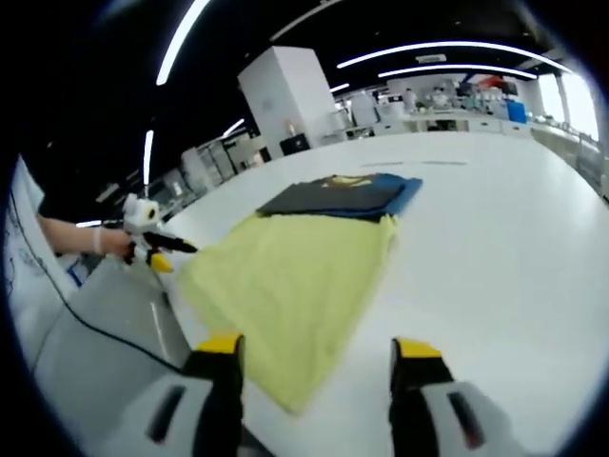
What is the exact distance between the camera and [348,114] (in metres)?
2.302

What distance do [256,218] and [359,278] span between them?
32.1 cm

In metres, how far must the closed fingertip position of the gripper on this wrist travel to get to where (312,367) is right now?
0.038

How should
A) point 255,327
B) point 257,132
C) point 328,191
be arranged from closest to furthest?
1. point 255,327
2. point 328,191
3. point 257,132

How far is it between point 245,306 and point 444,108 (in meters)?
6.203

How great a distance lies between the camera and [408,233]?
224 mm

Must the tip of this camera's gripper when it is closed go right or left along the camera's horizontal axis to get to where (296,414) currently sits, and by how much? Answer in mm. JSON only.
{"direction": "left", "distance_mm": 24}

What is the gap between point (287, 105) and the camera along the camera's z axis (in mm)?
2394

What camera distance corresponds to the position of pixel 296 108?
2.365m

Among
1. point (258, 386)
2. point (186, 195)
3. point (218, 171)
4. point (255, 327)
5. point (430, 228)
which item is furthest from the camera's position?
point (218, 171)

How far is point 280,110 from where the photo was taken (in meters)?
2.518

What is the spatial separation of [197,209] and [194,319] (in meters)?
0.974

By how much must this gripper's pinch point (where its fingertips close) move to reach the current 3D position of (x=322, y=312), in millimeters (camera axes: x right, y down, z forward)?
(-4, 5, 45)

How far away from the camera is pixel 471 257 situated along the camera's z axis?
15.7cm

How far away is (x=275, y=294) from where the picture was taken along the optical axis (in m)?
0.213

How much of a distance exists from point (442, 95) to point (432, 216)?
6271 mm

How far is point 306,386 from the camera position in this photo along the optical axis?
0.385 feet

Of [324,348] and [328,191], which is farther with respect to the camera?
[328,191]

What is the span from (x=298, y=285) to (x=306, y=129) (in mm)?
2879

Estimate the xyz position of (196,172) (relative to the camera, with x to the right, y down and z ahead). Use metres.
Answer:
(-3.568, -2.188, 4.998)

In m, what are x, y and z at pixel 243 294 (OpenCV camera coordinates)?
(-0.088, 0.061, 0.231)

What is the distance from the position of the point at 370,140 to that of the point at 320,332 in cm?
103.7

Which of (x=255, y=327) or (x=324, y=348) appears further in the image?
(x=255, y=327)

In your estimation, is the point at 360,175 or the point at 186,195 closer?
the point at 360,175

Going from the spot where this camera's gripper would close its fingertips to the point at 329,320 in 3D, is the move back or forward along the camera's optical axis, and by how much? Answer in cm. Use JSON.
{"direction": "forward", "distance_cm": 3.4}

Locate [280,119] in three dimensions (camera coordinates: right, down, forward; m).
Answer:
(-0.530, -1.942, 2.618)

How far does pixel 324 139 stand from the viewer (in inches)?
108.12
